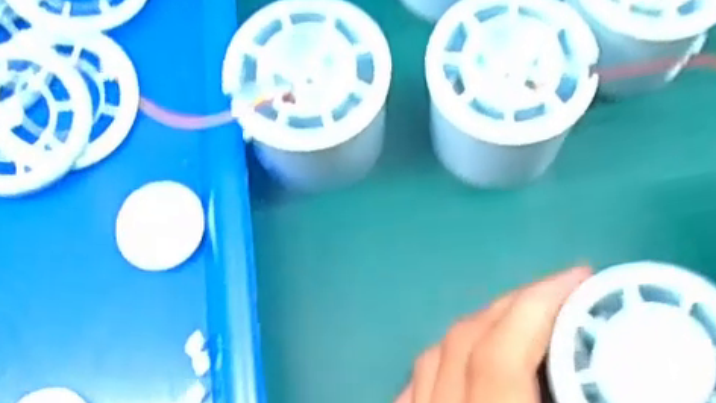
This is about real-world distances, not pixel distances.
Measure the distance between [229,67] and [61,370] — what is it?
0.123 metres

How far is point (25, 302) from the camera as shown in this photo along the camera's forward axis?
1.027ft

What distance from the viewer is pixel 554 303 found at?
25.6cm

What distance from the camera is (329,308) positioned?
12.92 inches

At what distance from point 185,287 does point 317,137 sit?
77mm

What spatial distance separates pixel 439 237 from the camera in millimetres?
347

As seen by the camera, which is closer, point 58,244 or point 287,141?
point 287,141

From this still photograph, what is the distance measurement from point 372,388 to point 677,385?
11.4 centimetres

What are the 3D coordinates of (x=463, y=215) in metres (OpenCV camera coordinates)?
(0.043, 0.006, 0.349)

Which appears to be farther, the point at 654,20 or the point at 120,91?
the point at 120,91

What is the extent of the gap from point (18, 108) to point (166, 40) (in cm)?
6.2

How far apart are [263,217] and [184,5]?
90 mm

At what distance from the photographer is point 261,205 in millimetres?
326

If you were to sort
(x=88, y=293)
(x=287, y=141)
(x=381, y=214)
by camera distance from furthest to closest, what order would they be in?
1. (x=381, y=214)
2. (x=88, y=293)
3. (x=287, y=141)

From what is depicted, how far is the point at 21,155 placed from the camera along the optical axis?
1.048ft

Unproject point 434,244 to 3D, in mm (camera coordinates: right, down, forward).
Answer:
(31, 17, 346)

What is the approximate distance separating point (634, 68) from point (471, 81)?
63 mm

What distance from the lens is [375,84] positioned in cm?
28.7

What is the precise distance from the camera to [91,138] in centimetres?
32.3

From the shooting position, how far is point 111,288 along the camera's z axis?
1.031ft

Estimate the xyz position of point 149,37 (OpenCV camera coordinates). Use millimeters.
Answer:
(-82, -65, 336)

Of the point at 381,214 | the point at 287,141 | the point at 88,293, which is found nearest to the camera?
the point at 287,141

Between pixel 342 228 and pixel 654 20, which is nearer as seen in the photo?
pixel 654 20
